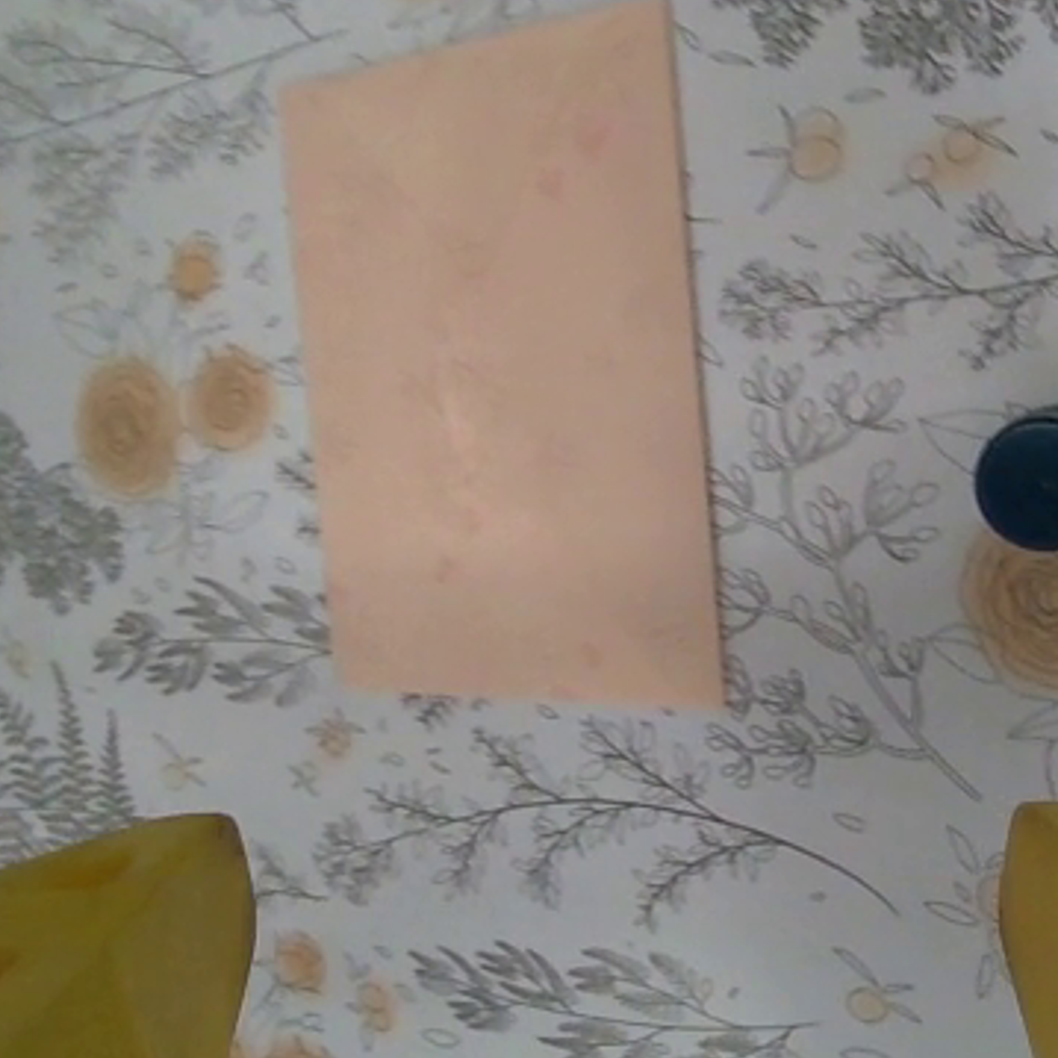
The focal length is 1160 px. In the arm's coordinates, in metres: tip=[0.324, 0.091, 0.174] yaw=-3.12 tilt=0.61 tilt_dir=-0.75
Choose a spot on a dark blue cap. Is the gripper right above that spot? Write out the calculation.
Dark blue cap: pixel (1053, 464)
Where the gripper would land: (966, 570)
Error right in the picture ~ 0.020 m
Error up in the picture ~ 0.024 m
Picture right, in the arm's axes = (cos(yaw), sin(yaw)) = (cos(-3.12), sin(-3.12)) = (-1.000, -0.022)
Picture up, in the arm's axes = (-sin(yaw), cos(yaw)) = (0.022, -1.000)
Move = error right * picture right + error up * picture up = 0.020 * (-1.000, -0.022) + 0.024 * (0.022, -1.000) = (-0.019, -0.024) m
Target = tip + move = (0.324, 0.091) + (-0.019, -0.024) = (0.305, 0.067) m
Length of the move = sqrt((-0.019)**2 + (-0.024)**2) = 0.031 m
Lined up (within 0.02 m)? 0.031 >= 0.02, so no
